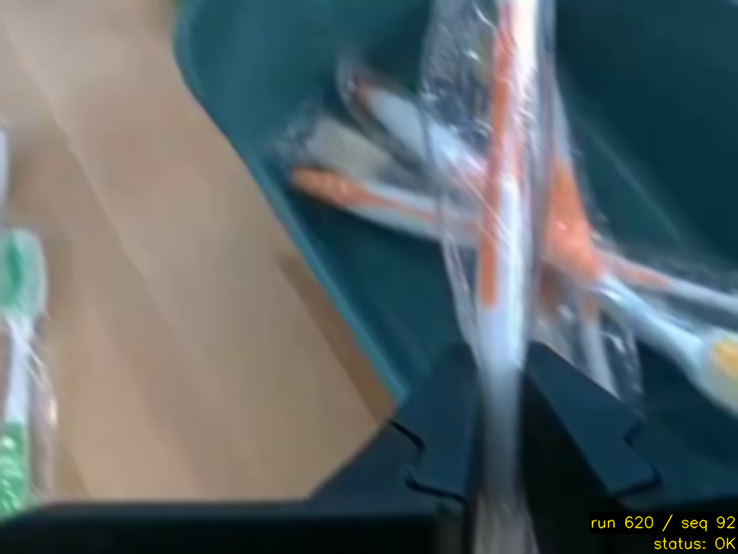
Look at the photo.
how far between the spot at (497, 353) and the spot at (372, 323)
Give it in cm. 12.3 centimeters
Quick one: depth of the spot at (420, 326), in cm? 21.7 centimeters
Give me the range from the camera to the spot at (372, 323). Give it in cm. 21.4 centimeters
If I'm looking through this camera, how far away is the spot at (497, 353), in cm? 9.2 centimeters
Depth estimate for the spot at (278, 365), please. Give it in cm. 22.0 centimeters
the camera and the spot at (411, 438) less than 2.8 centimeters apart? nope
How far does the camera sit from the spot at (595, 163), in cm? 22.6 centimeters
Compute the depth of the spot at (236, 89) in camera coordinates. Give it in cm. 18.9 centimeters
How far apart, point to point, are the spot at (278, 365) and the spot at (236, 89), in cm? 9.2 centimeters
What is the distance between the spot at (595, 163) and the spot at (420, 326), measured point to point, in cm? 9.1 centimeters
